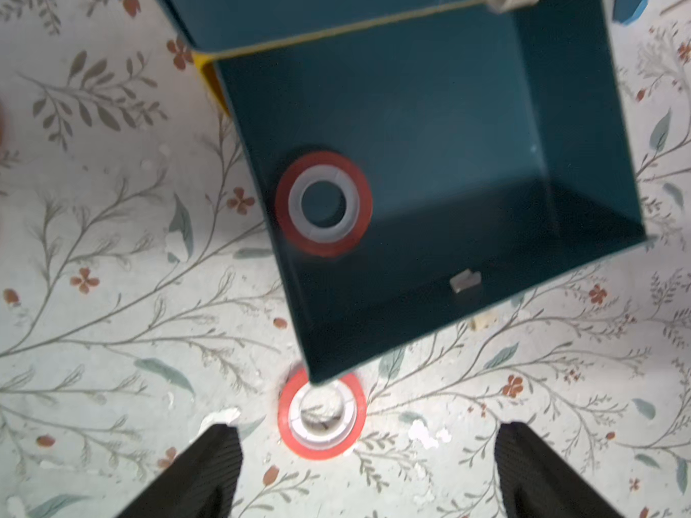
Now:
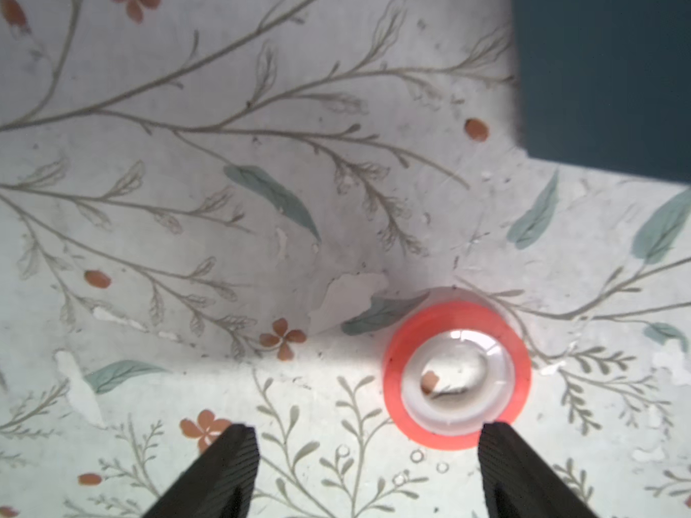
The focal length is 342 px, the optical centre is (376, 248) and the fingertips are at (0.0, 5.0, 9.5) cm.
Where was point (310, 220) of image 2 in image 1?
[188, 384]
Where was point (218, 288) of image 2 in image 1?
[129, 434]
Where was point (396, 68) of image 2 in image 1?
[232, 299]
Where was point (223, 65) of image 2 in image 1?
[135, 308]
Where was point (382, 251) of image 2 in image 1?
[233, 395]
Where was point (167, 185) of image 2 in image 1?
[98, 376]
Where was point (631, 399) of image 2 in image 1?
[402, 462]
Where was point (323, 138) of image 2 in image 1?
[194, 338]
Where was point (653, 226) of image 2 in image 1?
[387, 359]
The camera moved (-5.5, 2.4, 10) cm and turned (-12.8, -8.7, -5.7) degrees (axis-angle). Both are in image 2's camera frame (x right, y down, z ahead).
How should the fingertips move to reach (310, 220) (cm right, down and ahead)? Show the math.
Same point in image 1: (188, 384)
Lens distortion: small, but non-square pixels can throw off triangulation
Depth by eye ≈ 10.6 cm
Right of the camera = (x − centre x) × depth / focal length = (310 − 376) × 10.6 / 342 = -2.0 cm
Down from the camera = (y − centre y) × depth / focal length = (220 − 248) × 10.6 / 342 = -0.9 cm
From the fingertips = (right, down, depth) − fingertips = (-2.0, -0.9, 10.6) − (0.0, 5.0, 9.5) = (-2.0, -5.9, 1.1) cm
Between the fingers? no
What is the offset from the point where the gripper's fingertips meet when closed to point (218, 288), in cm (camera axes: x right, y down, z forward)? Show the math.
Same point in image 1: (129, 434)
Lens distortion: small, but non-square pixels can throw off triangulation
Depth by eye ≈ 11.1 cm
Right of the camera = (x − centre x) × depth / focal length = (218 − 376) × 11.1 / 342 = -5.1 cm
Down from the camera = (y − centre y) × depth / focal length = (288 − 248) × 11.1 / 342 = 1.3 cm
From the fingertips = (right, down, depth) − fingertips = (-5.1, 1.3, 11.1) − (0.0, 5.0, 9.5) = (-5.1, -3.7, 1.6) cm
Between the fingers? no
